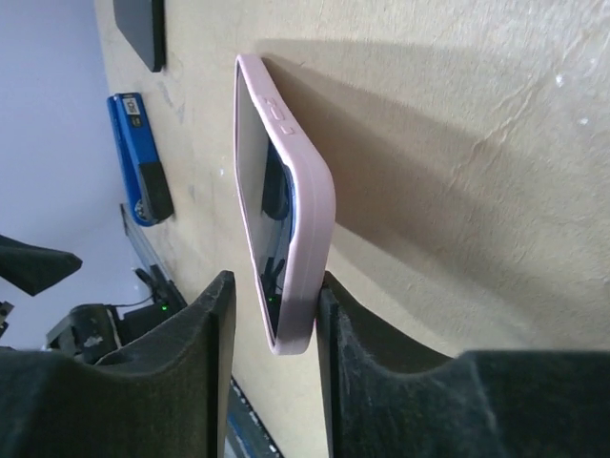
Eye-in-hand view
Guess how far the surface at 132,182 is from the lens. I need it in cm. Use a full sentence.
The surface at 132,182 has a depth from the camera of 46.2 centimetres.
Which is nearer to us in this shot, the surface at 371,64 or the surface at 218,50? Use a full sentence.
In this photo, of the surface at 371,64 and the surface at 218,50, the one closer to the camera is the surface at 371,64.
What's the camera's distance to the surface at 324,137? I need it in cm. Use a full sentence.
Looking through the camera, the surface at 324,137 is about 19.1 centimetres away.
Distance from the surface at 55,203 to the pink case at 302,239? I need it in cm. Use a full sentence.
In the real scene, the pink case at 302,239 and the surface at 55,203 are separated by 68.7 centimetres, point to point.
Which is farther out, the pink case at 302,239 or the surface at 55,203? Use a full sentence.
Between the pink case at 302,239 and the surface at 55,203, the more distant from the lens is the surface at 55,203.
